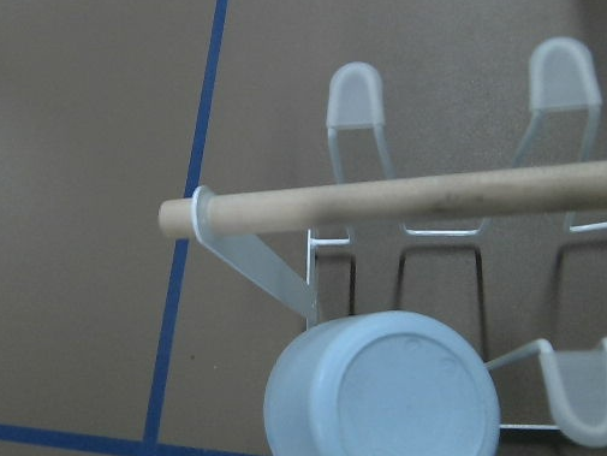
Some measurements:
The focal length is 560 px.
Which is the more faraway one, point (35, 277) or point (102, 16)? Tell me briefly.
My answer is point (102, 16).

Point (575, 272) and point (142, 181): distance? Round it. Tell me briefly.
29 centimeters or so.

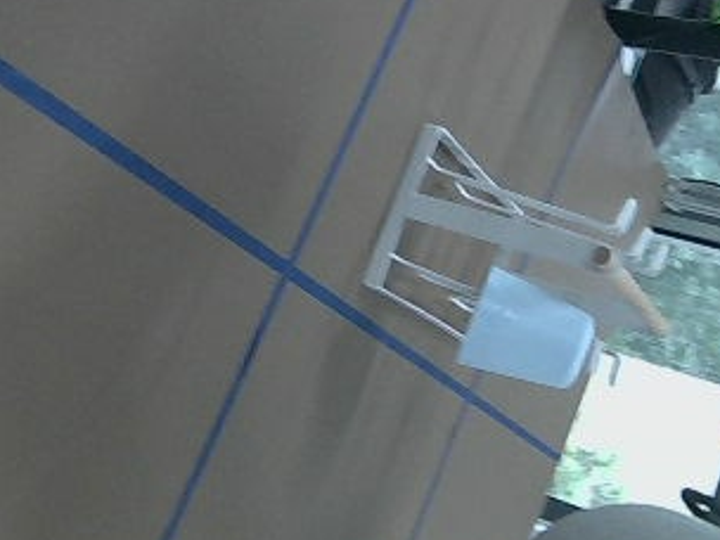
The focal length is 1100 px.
Which is the more faraway one, point (20, 1) or point (349, 387)? Tell me briefly.
My answer is point (349, 387).

Point (20, 1) and point (152, 394): distance? Round it. Tell me briefly.
24 centimeters or so.

